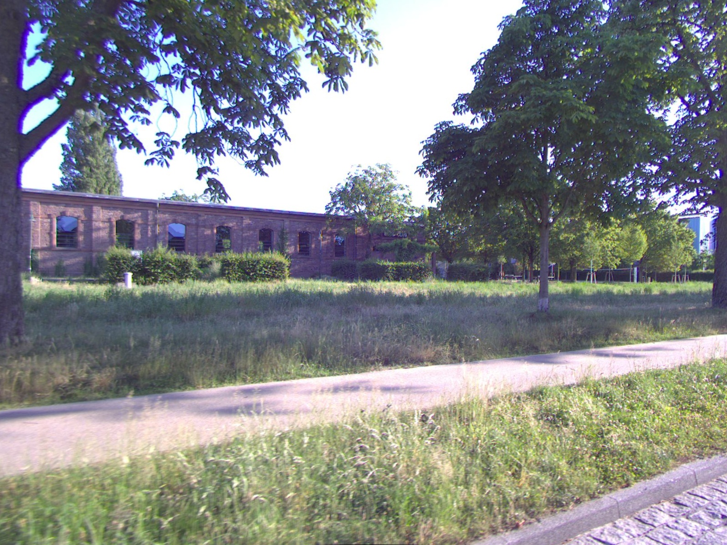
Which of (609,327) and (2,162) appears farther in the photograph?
(609,327)

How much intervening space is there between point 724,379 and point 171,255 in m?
28.8

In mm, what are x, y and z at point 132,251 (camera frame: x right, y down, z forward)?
(-14199, -1227, 27932)

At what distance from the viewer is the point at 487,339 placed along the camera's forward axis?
25.9 ft

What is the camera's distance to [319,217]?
49.1m

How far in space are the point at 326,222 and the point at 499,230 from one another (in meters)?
18.5

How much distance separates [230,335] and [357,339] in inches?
73.2

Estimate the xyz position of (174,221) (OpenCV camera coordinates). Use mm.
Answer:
(-24367, -6361, 58510)

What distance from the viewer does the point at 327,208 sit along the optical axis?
47900 millimetres

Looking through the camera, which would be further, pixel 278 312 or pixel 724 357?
pixel 278 312

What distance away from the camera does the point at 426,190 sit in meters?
11.1

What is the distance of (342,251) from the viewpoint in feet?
144

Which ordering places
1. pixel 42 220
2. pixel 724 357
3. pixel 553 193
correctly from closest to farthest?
1. pixel 724 357
2. pixel 553 193
3. pixel 42 220

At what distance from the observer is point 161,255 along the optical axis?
28.5 meters

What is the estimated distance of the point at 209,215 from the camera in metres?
43.6

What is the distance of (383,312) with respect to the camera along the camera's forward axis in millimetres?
8778

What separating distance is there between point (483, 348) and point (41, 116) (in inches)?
284

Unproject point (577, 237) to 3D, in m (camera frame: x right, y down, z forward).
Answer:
(21.33, -3.33, 44.13)

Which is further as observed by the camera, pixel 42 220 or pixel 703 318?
pixel 42 220

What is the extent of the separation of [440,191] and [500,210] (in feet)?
124

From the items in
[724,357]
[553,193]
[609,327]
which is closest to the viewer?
[724,357]

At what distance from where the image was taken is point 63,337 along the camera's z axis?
5.49 meters

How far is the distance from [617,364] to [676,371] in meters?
0.70
